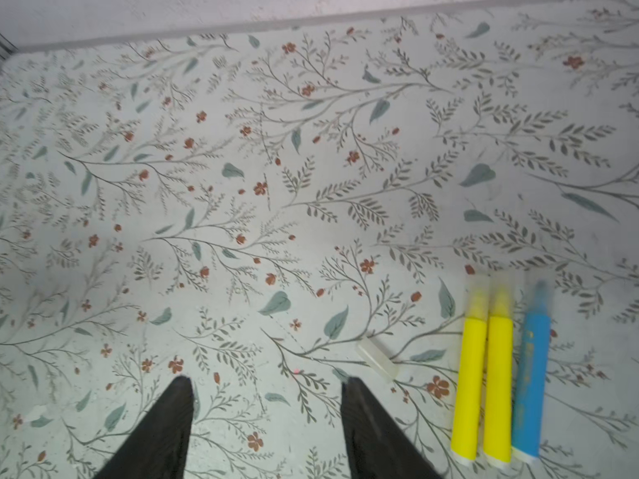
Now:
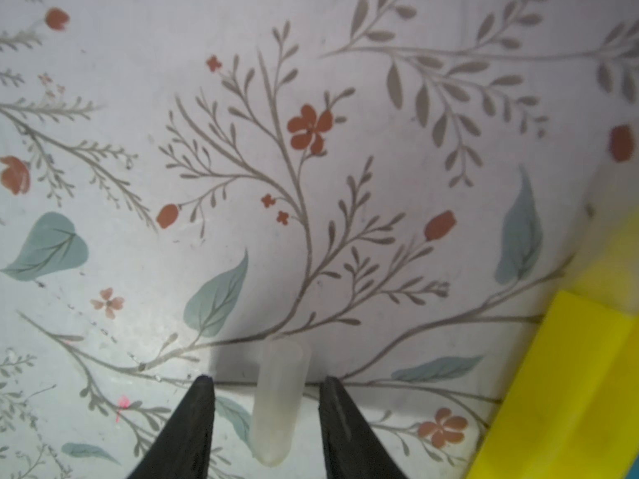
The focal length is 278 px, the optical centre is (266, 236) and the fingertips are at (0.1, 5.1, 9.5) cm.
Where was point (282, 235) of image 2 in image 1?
[360, 299]
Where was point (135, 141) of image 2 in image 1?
[311, 269]
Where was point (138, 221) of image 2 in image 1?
[309, 294]
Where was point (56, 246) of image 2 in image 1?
[279, 303]
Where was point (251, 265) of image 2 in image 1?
[349, 310]
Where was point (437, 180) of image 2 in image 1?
[411, 281]
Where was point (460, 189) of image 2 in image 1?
[420, 284]
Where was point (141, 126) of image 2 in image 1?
[313, 264]
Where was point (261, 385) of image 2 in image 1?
[355, 362]
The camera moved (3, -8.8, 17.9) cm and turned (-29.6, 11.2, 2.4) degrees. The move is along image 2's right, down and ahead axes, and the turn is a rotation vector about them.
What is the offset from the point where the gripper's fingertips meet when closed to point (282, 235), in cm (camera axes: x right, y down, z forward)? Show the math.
In image 1: (360, 299)
Lens distortion: small, but non-square pixels can throw off triangulation
Estimated depth ≈ 9.0 cm
Right of the camera = (x − centre x) × depth ÷ focal length = (282 − 266) × 9.0 ÷ 278 = 0.5 cm
Down from the camera = (y − centre y) × depth ÷ focal length = (235 − 236) × 9.0 ÷ 278 = 0.0 cm
From the fingertips = (right, down, depth) − fingertips = (0.5, 0.0, 9.0) − (0.1, 5.1, 9.5) = (0.4, -5.1, -0.5) cm
Is that point where the fingertips would close? no
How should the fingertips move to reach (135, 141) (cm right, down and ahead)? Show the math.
In image 1: (311, 269)
Lens distortion: small
Without the rotation = (311, 269) rotated by (29.6, -11.2, -2.4) degrees = (255, 118)
Shift in x = 255 − 135 = 120 px
Pixels from centre = 255 − 266 = -11 px
Depth = (focal length × move right − pixels from centre × move ahead) ÷ shift = (278 × 3 − (-11) × 17.9) ÷ 120 = (834 − (-196.9)) ÷ 120 = 1030.9 ÷ 120 = 8.6 cm
Right of the camera ≈ -4.1 cm
Down from the camera ≈ -2.7 cm
From the fingertips = (right, down, depth) − fingertips = (-4.1, -2.7, 8.6) − (0.1, 5.1, 9.5) = (-4.2, -7.8, -0.9) cm
Is that point where the fingertips would close? no
